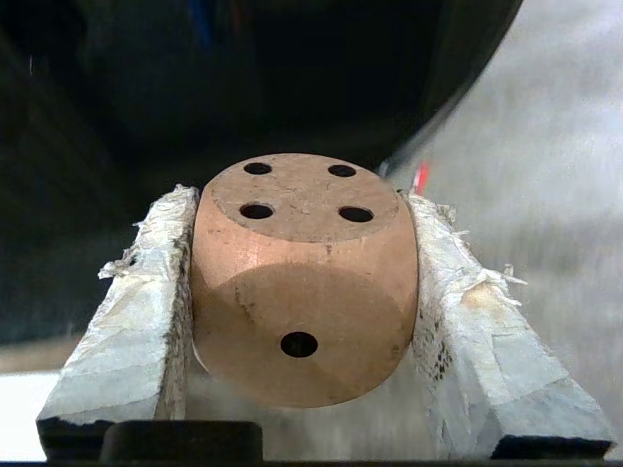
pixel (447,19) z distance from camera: 0.365m.
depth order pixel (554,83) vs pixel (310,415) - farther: Pixel (554,83).
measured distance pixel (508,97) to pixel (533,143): 0.097m.
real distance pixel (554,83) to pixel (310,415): 0.671m.
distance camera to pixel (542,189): 0.732m.
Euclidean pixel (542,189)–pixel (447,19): 0.451m.
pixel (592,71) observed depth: 0.808m.
